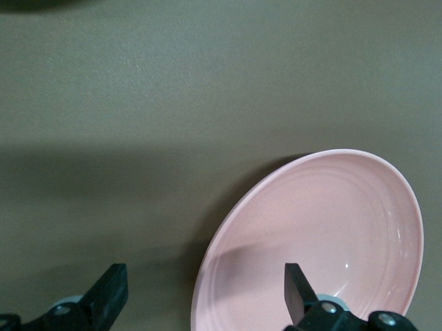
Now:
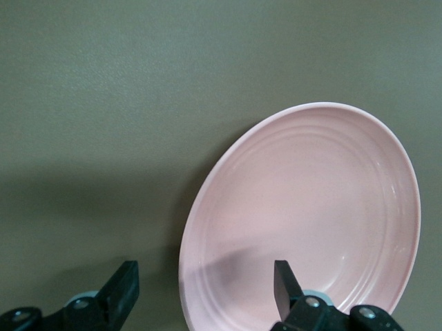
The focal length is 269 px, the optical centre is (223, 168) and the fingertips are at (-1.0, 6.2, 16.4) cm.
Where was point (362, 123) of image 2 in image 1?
[369, 163]
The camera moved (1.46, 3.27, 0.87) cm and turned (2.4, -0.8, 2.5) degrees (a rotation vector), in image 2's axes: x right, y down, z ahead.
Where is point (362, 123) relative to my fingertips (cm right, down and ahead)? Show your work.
Match in image 1: (369, 163)
Lens distortion: small
With the camera's turn undone = (369, 163) rotated by (-2.4, 0.8, -2.5) degrees = (374, 168)
Shift in y = 168 - 123 = 45 px
Pixels from centre = 168 - 168 = 0 px
Depth = (focal length * move down - pixels from centre * move ahead) / shift = (269 * 3.27 - 0 * 0.87) / 45 = (879.63 - 0) / 45 = 879.63 / 45 = 19.5 cm
Right of the camera = (x - centre x) * depth / focal length = (362 - 223) * 19.5 / 269 = 10.1 cm
Down from the camera = (y - centre y) * depth / focal length = (123 - 168) * 19.5 / 269 = -3.3 cm
From the fingertips = (right, down, depth) - fingertips = (10.1, -3.3, 19.5) - (-1.0, 6.2, 16.4) = (11.1, -9.5, 3.1) cm
Between the fingers? no
